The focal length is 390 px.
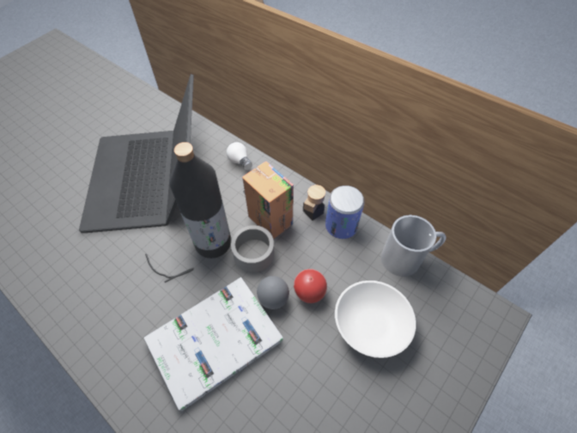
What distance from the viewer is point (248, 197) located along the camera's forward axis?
0.85 m

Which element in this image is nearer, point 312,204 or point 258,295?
point 258,295

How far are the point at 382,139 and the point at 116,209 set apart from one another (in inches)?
31.76

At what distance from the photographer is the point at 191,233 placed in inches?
31.56

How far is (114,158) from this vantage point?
1.03 metres

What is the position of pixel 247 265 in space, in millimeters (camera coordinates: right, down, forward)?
(-88, 106, 831)

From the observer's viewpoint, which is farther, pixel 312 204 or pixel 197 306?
pixel 312 204

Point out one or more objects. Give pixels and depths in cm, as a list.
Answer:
- can (344, 211): 81.5 cm
- cylinder (316, 194): 87.5 cm
- book (211, 343): 74.9 cm

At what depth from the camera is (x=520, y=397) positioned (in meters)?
1.32

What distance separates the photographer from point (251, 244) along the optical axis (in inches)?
35.28

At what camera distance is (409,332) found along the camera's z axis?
2.471 ft

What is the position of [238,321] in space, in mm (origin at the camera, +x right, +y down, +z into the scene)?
(-101, 211, 774)

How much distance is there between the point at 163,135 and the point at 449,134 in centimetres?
78.0

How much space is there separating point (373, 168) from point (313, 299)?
27.39 inches

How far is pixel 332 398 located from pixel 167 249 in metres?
0.47

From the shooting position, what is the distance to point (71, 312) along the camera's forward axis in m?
0.80

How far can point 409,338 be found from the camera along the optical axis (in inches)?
29.02

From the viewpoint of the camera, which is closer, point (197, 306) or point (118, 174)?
point (197, 306)
